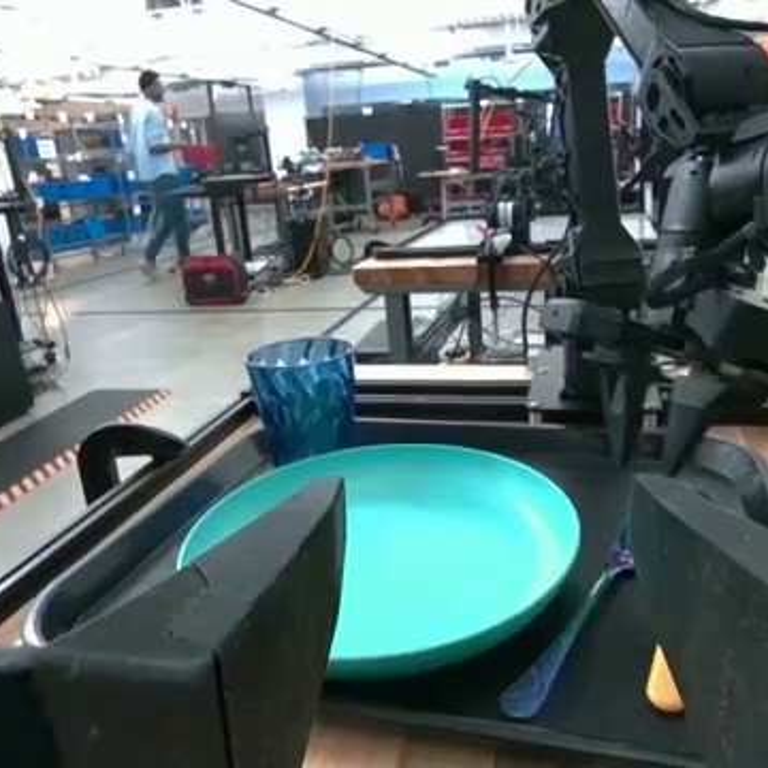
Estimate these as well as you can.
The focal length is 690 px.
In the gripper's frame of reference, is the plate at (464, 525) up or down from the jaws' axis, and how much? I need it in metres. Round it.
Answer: down 0.21 m
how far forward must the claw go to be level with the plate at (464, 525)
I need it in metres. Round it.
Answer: 0.34 m
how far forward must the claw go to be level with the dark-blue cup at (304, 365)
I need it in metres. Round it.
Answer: 0.41 m
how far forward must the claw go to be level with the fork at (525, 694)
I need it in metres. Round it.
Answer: 0.18 m
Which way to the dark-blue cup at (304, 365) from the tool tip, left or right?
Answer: left
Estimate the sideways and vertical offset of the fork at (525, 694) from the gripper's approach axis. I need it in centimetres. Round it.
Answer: right 4 cm, then down 21 cm
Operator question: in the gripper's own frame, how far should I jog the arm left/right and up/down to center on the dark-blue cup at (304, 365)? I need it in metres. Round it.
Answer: left 0.11 m, then down 0.11 m
